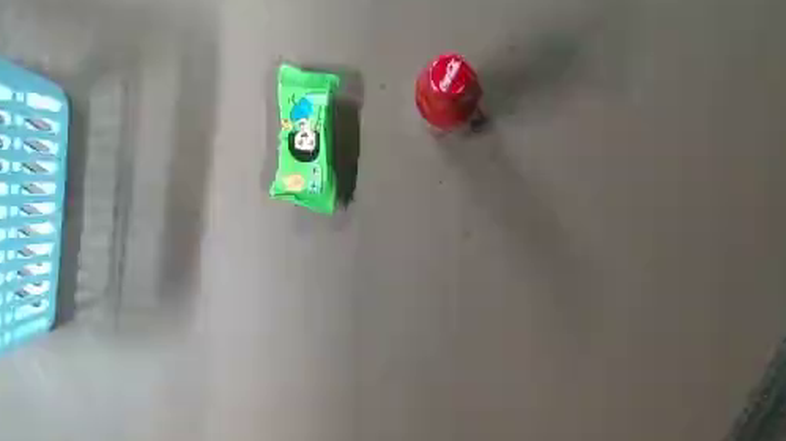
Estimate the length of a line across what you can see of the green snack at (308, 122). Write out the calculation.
Real span ≈ 11.7 cm
Edge pixels: (302, 205), (312, 73)
Span in pixels = √((312 − 302)² + (205 − 73)²) = 132 px
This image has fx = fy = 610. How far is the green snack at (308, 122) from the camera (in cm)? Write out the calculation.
Distance from the camera = focal length × real span ÷ span in pixels = 610 × 11.7 ÷ 132 = 54.1 cm
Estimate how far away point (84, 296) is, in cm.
62.2
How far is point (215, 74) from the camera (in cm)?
57.3
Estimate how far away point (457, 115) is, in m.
0.443
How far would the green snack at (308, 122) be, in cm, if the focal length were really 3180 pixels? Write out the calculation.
Distance from the camera = focal length × real span ÷ span in pixels = 3180 × 11.7 ÷ 132 = 281.9 cm
